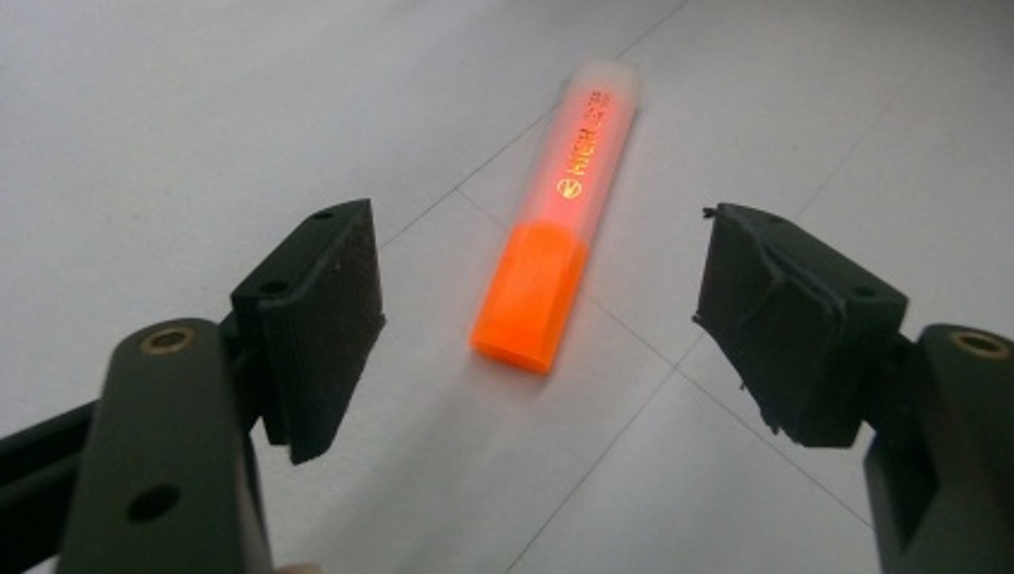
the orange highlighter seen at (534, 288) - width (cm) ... 2.4
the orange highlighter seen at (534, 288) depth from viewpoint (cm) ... 14.7
